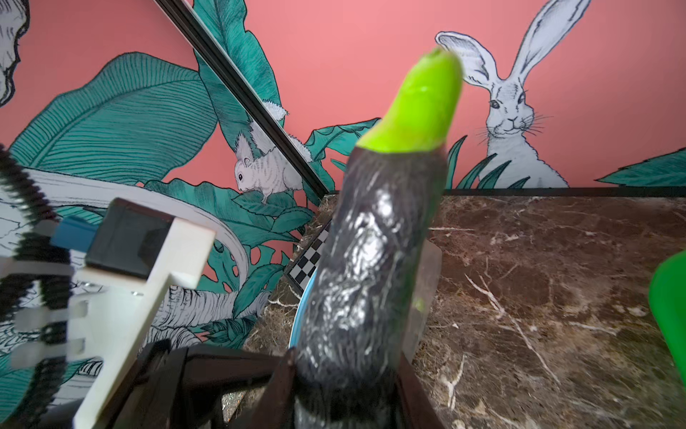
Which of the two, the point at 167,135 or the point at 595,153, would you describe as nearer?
the point at 595,153

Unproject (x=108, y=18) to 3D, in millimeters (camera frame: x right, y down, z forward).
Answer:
(-413, -338, 429)

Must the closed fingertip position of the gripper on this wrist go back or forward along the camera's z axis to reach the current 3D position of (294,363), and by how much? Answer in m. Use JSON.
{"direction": "back", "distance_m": 0.025}

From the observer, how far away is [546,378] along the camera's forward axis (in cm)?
30.3

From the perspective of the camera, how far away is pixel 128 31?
450 mm

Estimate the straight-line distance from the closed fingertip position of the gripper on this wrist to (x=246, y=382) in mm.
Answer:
74

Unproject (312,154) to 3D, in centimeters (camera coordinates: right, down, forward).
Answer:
(-8.0, -17.8, 69.6)

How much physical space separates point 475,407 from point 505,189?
14.41 inches

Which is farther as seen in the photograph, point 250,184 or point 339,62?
point 250,184

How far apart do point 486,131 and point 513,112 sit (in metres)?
0.048

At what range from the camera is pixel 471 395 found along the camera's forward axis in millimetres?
331

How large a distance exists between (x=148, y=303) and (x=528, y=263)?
0.475m

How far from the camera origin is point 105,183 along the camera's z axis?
0.438 meters

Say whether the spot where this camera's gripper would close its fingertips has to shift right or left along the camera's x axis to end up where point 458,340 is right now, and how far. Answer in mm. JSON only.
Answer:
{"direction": "right", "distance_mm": 184}

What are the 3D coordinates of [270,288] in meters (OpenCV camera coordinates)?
(-0.205, 0.188, 0.712)

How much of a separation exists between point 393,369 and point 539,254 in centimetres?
43.8

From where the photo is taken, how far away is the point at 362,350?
63 mm

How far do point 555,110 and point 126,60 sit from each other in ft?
2.416

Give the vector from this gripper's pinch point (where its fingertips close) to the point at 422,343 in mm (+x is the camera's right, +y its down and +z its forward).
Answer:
(137, 139, 304)

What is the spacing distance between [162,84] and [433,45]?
20.56 inches

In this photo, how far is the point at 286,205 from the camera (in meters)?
0.734

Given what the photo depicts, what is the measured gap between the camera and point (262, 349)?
565 mm

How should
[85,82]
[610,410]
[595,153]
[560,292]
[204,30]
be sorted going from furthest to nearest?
1. [204,30]
2. [85,82]
3. [595,153]
4. [560,292]
5. [610,410]

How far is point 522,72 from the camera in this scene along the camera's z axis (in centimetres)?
33.9

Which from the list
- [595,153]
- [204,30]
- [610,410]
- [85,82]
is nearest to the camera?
[610,410]

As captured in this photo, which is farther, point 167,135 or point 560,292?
point 167,135

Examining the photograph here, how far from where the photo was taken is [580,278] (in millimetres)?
339
